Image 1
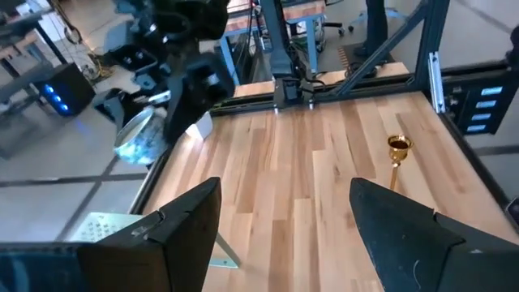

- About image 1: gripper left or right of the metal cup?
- right
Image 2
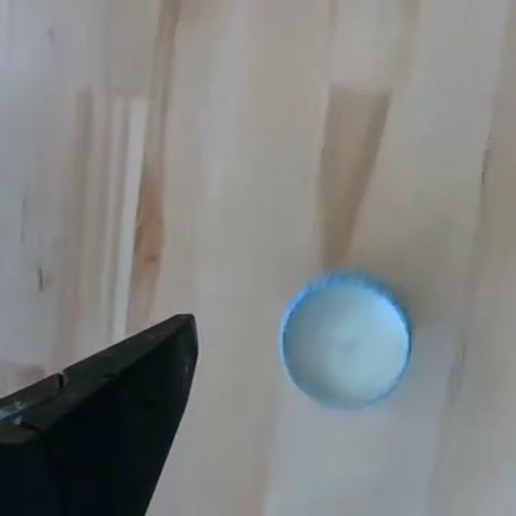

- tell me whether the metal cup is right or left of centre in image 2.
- right
